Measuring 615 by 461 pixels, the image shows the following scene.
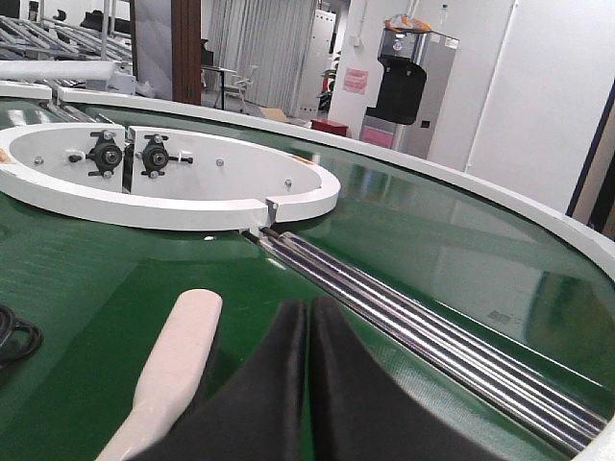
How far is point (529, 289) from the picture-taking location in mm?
716

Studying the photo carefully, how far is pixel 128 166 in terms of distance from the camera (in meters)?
1.103

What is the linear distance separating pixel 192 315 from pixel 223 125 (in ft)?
4.526

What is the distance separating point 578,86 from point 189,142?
2890 mm

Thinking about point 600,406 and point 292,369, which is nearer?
point 292,369

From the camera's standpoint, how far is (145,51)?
221.3 cm

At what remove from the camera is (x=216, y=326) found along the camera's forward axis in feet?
1.223

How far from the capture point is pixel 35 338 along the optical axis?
0.395 meters

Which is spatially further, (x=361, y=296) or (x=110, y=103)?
(x=110, y=103)

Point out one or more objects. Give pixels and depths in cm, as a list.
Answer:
- broom (178, 360): 31.3 cm

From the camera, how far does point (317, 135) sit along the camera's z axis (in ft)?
5.552

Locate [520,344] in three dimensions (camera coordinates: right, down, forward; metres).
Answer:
(0.244, 0.147, 0.550)

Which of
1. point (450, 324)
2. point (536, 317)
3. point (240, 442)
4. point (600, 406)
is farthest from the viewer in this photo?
point (536, 317)

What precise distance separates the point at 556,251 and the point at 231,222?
2.126ft

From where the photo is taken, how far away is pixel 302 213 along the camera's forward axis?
784 millimetres

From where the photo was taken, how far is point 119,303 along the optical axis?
18.48 inches

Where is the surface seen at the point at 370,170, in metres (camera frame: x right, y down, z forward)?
(0.186, -0.133, 1.387)

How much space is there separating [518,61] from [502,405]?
3.435m
